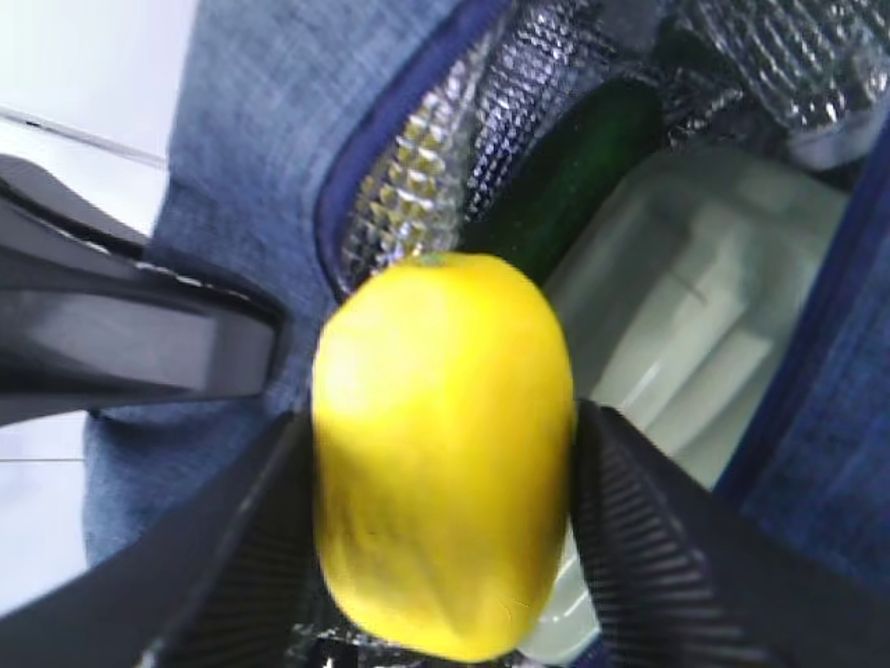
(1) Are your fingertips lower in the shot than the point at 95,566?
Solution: no
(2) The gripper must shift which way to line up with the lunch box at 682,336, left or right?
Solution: right
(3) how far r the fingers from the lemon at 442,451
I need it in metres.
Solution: about 0.021 metres
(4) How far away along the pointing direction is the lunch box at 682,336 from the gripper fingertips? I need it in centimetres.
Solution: about 4.8 centimetres
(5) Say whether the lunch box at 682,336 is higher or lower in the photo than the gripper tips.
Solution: higher
